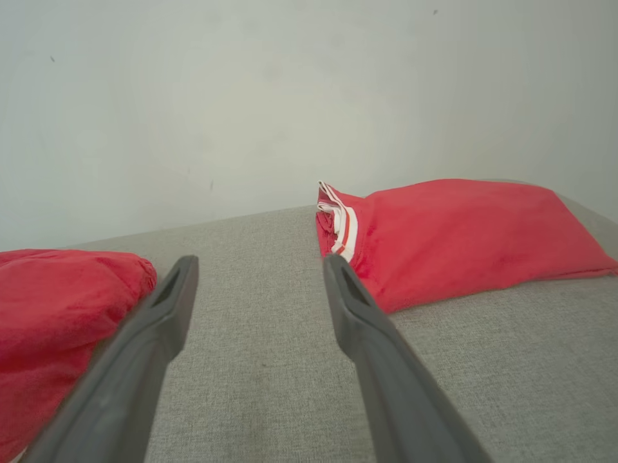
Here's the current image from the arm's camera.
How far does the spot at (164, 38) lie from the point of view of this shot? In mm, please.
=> 416 millimeters
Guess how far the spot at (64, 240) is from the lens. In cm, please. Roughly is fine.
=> 54 centimeters
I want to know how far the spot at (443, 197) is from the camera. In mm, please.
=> 311 millimeters
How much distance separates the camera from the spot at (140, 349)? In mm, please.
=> 67 millimeters
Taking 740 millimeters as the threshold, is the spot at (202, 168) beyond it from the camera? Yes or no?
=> no
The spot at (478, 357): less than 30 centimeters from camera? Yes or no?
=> yes
